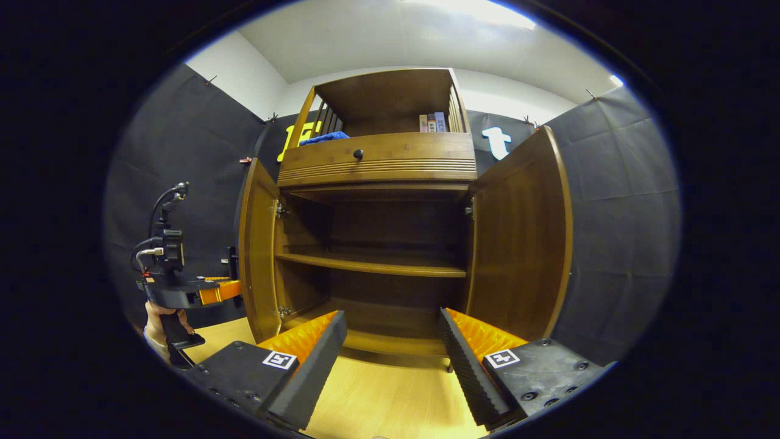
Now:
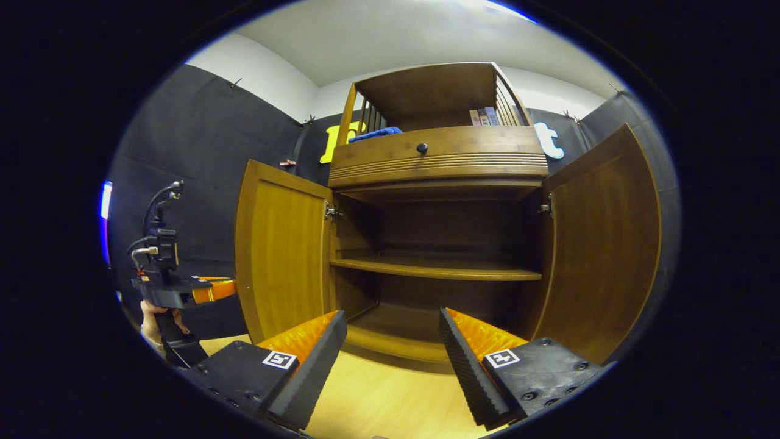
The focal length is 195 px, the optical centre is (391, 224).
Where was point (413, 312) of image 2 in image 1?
[361, 306]
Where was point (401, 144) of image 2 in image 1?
[343, 149]
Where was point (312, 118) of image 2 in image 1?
[275, 116]
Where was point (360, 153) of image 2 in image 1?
[306, 156]
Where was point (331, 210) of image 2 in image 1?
[279, 208]
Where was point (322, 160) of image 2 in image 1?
[278, 158]
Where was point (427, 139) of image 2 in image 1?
[366, 145]
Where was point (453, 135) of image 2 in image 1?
[389, 142]
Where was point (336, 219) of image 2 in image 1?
[283, 217]
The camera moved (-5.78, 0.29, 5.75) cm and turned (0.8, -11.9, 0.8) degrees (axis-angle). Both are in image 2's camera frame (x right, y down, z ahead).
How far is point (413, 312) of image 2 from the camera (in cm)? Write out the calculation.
Same point in image 1: (361, 306)
Lens distortion: too large to triangulate
Depth ≈ 78.6 cm
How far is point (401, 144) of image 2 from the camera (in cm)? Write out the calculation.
Same point in image 1: (343, 149)
Lens distortion: too large to triangulate
Depth ≈ 44.7 cm
